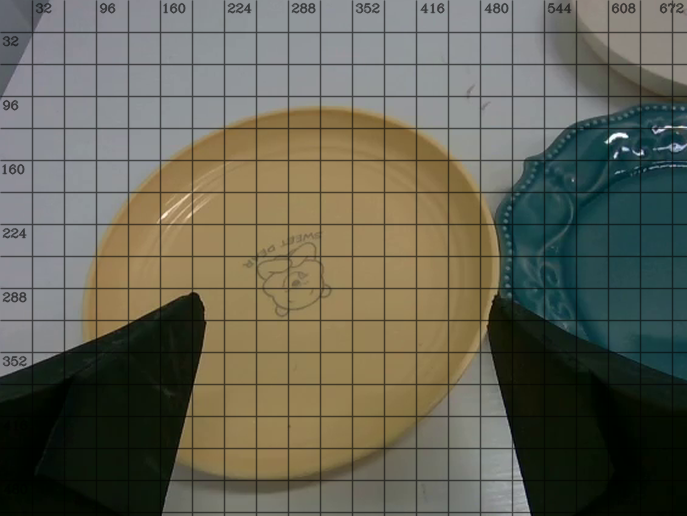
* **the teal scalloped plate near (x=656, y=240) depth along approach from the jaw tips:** 2.8 in
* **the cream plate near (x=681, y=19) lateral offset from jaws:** 8.7 in right
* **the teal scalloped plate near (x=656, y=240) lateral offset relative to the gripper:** 5.9 in right
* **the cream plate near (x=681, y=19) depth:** 12.7 in
